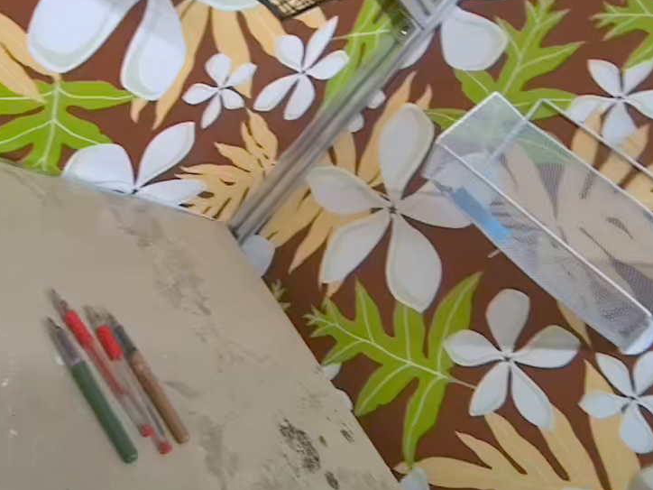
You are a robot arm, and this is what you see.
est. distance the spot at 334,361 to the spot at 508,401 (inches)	9.2
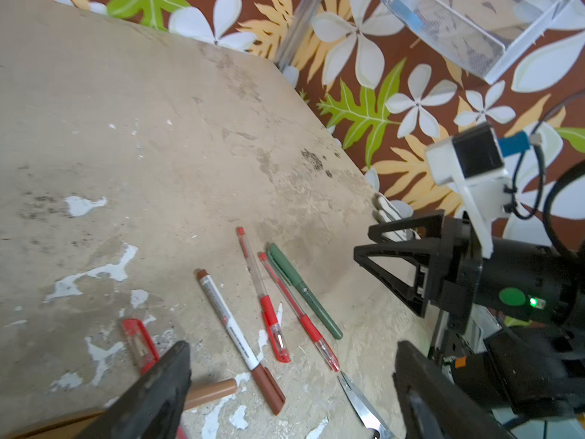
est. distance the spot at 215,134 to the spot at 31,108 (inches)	7.8
